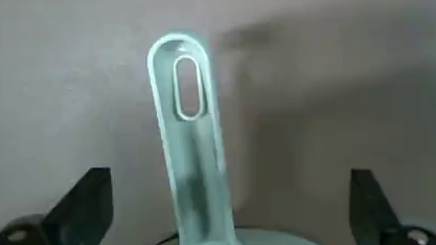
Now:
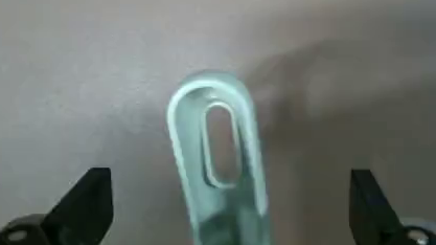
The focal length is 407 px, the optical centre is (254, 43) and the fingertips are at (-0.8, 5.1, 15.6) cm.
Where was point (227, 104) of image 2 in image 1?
[193, 56]
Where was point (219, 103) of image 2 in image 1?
[187, 55]
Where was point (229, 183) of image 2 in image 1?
[193, 117]
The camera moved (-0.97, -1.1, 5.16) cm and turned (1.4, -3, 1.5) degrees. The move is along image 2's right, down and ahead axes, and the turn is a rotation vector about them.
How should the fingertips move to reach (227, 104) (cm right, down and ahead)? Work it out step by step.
Match in image 1: (193, 56)
Lens distortion: small
Without the rotation = (193, 56) rotated by (-1.4, 3, -1.5) degrees = (215, 67)
Shift in y = 67 − 104 = -37 px
Pixels from centre = 67 − 43 = 24 px
Depth = (focal length × move down − pixels from centre × move ahead) / shift = (407 × (-1.1) − 24 × 5.16) / (-37) = (-447.7 − 123.84) / (-37) = -571.54 / (-37) = 15.4 cm
Right of the camera = (x − centre x) × depth / focal length = (227 − 254) × 15.4 / 407 = -1.0 cm
Down from the camera = (y − centre y) × depth / focal length = (104 − 43) × 15.4 / 407 = 2.3 cm
Offset = (right, down, depth) − fingertips = (-1.0, 2.3, 15.4) − (-0.8, 5.1, 15.6) = (-0.2, -2.8, -0.2) cm
Between the fingers? no
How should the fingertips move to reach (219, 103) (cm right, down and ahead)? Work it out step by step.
Match in image 1: (187, 55)
Lens distortion: small
Without the rotation = (187, 55) rotated by (-1.4, 3, -1.5) degrees = (209, 66)
Shift in y = 66 − 103 = -37 px
Pixels from centre = 66 − 43 = 23 px
Depth = (focal length × move down − pixels from centre × move ahead) / shift = (407 × (-1.1) − 23 × 5.16) / (-37) = (-447.7 − 118.68) / (-37) = -566.38 / (-37) = 15.3 cm
Right of the camera = (x − centre x) × depth / focal length = (219 − 254) × 15.3 / 407 = -1.3 cm
Down from the camera = (y − centre y) × depth / focal length = (103 − 43) × 15.3 / 407 = 2.3 cm
Offset = (right, down, depth) − fingertips = (-1.3, 2.3, 15.3) − (-0.8, 5.1, 15.6) = (-0.5, -2.8, -0.3) cm
Between the fingers? no
